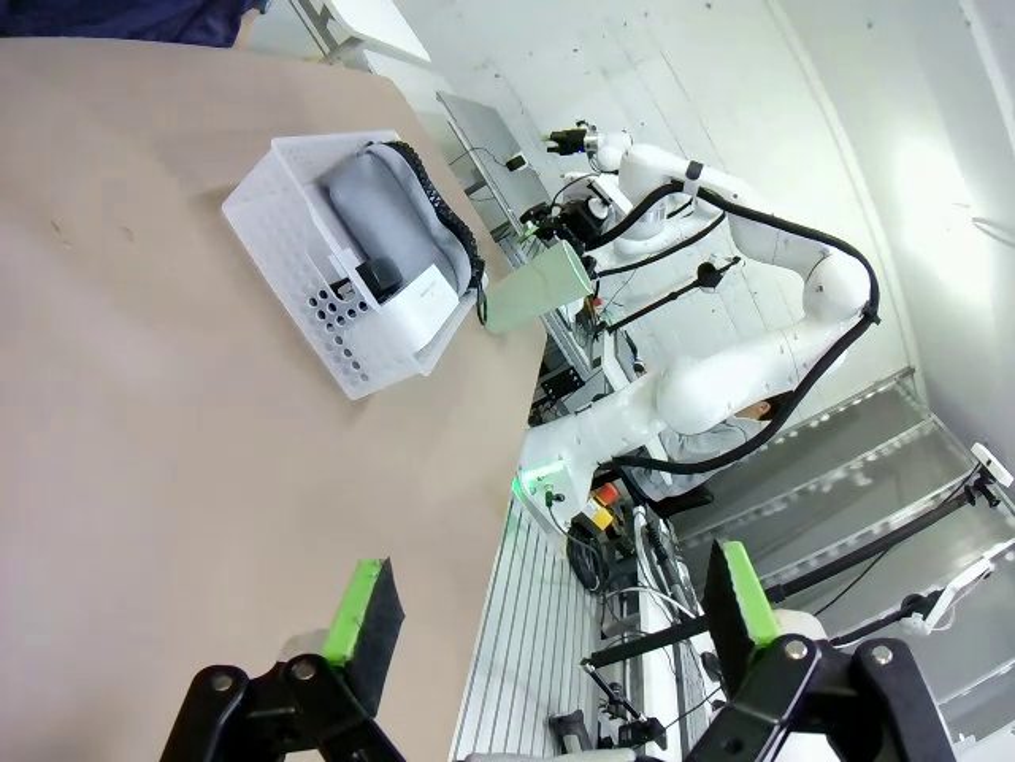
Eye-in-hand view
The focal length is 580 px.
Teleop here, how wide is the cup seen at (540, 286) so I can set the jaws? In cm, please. Something like 8 cm.
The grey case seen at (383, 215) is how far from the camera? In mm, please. Approximately 567 mm.
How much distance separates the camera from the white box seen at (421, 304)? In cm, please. Close to 48 cm.
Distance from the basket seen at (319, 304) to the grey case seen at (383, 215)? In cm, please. The distance is about 19 cm.
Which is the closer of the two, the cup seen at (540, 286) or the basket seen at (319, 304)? That would be the basket.
